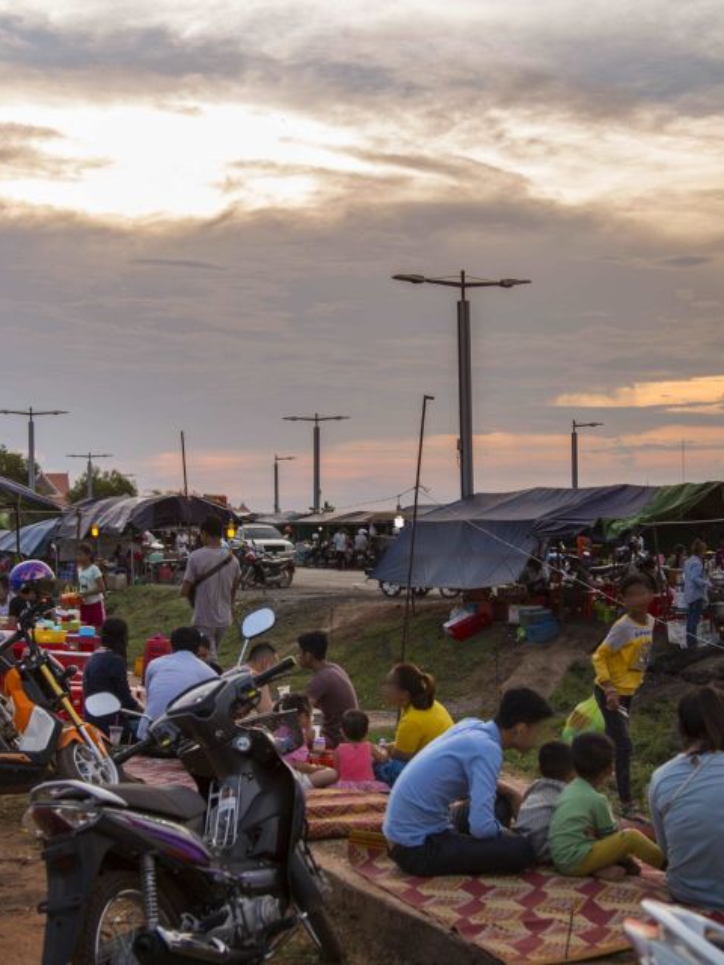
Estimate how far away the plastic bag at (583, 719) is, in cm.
892.2
